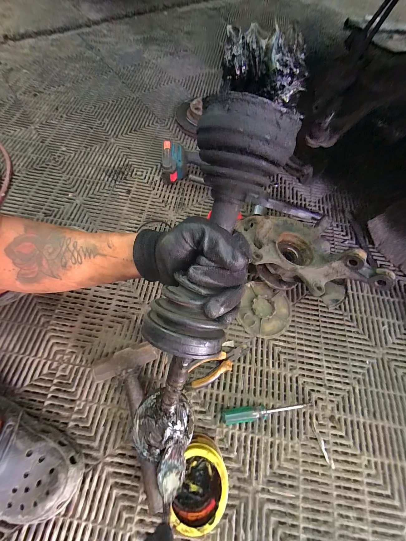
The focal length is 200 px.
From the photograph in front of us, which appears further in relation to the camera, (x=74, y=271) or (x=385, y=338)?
(x=385, y=338)

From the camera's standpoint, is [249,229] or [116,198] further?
[116,198]

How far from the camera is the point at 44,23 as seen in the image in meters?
0.865

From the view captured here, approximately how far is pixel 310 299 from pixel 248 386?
261 mm

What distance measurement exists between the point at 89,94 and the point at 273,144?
0.959m

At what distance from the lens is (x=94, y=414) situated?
1.306 ft

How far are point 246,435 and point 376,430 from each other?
0.858ft

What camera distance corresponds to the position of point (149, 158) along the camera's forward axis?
2.174ft

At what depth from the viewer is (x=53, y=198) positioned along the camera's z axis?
588 millimetres

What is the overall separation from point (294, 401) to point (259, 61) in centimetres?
52.6

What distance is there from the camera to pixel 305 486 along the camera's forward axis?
0.365 meters

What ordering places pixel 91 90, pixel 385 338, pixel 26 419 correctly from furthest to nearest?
pixel 91 90 → pixel 385 338 → pixel 26 419

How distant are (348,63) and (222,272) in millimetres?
555

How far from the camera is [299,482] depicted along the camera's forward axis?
0.367 metres

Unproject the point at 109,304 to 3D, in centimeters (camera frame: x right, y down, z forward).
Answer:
(-22.7, 8.2, 48.4)

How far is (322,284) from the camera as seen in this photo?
1.344 ft

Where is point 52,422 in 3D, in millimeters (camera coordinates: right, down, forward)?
(-291, 295, 387)

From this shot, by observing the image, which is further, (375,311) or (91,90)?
(91,90)

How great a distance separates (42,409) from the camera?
393 millimetres

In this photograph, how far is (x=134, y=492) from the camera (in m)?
0.355

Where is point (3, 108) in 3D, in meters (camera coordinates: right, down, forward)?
(-0.688, -0.559, 0.688)

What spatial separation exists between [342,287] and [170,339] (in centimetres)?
41.0

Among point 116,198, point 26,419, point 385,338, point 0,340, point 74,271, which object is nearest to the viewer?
point 74,271
